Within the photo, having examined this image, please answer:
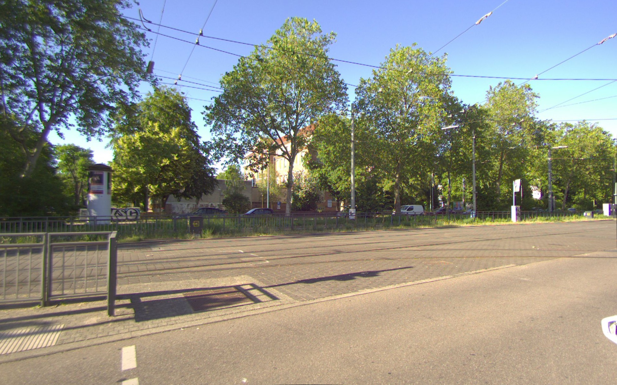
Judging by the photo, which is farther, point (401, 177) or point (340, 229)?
point (401, 177)

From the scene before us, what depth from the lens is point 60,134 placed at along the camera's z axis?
76.9 feet

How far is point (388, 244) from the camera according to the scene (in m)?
10.3

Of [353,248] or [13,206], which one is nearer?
[353,248]

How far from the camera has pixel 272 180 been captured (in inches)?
2765

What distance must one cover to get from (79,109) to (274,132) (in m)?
14.7

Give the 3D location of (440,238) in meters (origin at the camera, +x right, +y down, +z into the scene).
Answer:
(4.99, 1.63, 12.21)

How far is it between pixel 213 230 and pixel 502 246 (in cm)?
1133

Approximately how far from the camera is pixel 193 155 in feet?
129

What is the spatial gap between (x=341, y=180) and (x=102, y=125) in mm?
34400

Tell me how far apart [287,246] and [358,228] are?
763 cm

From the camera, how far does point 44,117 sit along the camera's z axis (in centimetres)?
2286

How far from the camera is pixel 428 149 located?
36.7m

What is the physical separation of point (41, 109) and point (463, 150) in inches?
1636

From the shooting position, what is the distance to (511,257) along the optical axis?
8.08 metres

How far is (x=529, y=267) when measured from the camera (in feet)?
23.0

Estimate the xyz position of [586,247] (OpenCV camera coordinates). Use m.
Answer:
(8.81, 1.61, 10.12)

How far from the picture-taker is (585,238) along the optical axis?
1254cm

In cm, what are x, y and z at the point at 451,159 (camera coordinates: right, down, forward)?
(1853, -448, 4182)

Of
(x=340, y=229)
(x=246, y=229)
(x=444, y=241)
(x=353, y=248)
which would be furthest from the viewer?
(x=340, y=229)

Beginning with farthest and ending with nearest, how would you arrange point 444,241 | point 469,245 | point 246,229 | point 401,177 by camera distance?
point 401,177
point 246,229
point 444,241
point 469,245

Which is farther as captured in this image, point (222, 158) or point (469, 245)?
point (222, 158)

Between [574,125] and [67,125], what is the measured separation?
72155 mm
